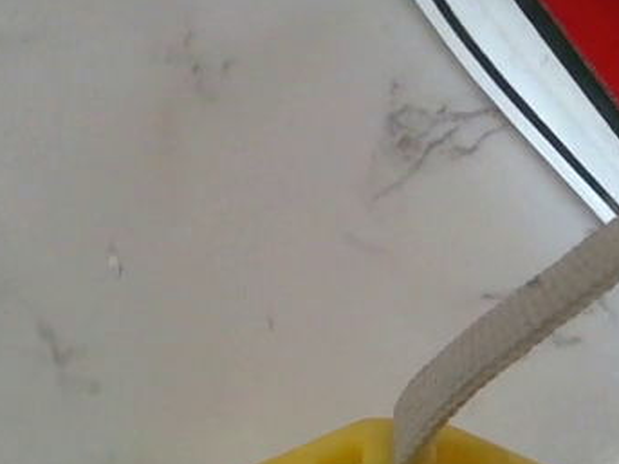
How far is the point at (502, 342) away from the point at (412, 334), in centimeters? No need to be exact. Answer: Somewhere around 6 centimeters.
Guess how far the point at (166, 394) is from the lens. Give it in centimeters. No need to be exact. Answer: I'd estimate 12 centimeters.
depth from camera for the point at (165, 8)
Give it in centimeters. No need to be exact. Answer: It's roughly 13 centimeters from the lens.
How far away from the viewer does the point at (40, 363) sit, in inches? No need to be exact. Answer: Approximately 5 inches.
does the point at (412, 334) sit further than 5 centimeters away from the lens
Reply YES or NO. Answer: YES
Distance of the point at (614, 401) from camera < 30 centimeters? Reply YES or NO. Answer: YES
